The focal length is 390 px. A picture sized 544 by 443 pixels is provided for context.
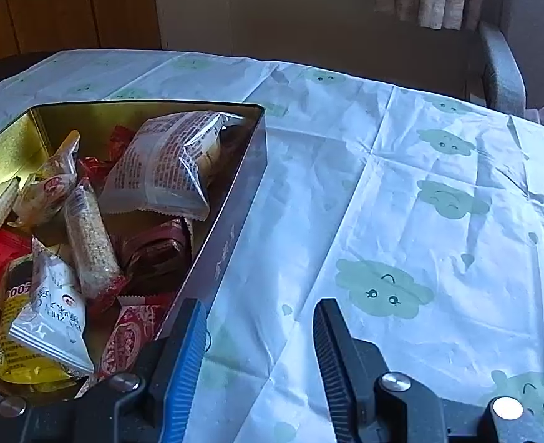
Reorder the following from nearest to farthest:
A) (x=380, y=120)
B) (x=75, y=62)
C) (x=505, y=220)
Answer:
(x=505, y=220) → (x=380, y=120) → (x=75, y=62)

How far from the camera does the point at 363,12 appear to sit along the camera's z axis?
122.6 centimetres

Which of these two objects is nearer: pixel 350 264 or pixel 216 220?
pixel 216 220

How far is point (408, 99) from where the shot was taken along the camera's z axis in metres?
0.444

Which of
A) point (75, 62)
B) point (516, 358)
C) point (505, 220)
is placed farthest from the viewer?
point (75, 62)

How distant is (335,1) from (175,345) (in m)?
1.454

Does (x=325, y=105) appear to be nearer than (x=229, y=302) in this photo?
No

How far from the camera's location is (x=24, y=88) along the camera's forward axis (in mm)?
556

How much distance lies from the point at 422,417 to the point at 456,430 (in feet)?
0.035

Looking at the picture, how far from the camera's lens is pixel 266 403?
7.34 inches

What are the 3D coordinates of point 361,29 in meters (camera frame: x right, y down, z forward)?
(0.339, -0.710, 1.271)

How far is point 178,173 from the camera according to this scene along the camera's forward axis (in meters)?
0.254

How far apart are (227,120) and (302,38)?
1287 mm

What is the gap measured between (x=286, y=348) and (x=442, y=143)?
0.287m

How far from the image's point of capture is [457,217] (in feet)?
0.973

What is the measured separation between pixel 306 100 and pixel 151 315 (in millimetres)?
329

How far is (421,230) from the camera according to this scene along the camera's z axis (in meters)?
0.286

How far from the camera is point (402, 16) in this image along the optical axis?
945 mm

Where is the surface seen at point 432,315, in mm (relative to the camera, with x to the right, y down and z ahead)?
(104, 61, 229)

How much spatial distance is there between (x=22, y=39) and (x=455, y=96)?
160.0 centimetres

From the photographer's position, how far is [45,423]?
0.206 ft

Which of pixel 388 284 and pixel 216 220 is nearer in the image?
pixel 216 220

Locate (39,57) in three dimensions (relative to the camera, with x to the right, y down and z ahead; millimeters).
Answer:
(-537, -375, 709)
